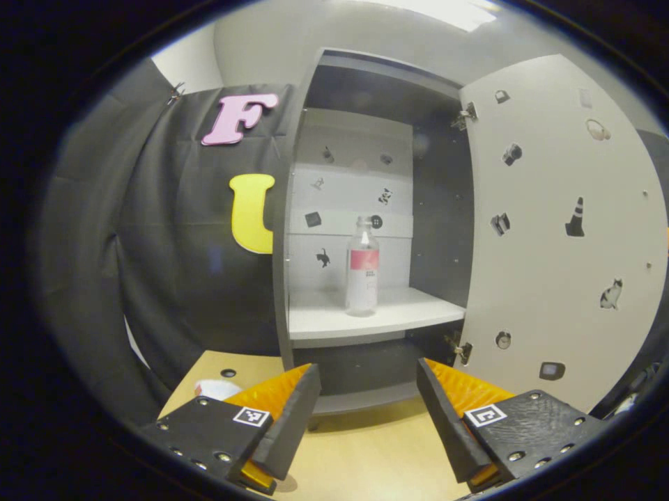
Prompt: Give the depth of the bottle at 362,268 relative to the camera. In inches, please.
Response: 16.1 in

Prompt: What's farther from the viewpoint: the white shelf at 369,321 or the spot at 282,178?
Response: the white shelf at 369,321

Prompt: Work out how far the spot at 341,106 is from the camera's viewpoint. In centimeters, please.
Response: 57.0 cm

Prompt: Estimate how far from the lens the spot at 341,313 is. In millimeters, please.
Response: 430 mm

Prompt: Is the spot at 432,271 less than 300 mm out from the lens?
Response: no

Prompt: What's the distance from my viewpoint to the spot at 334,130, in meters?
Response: 0.607 m

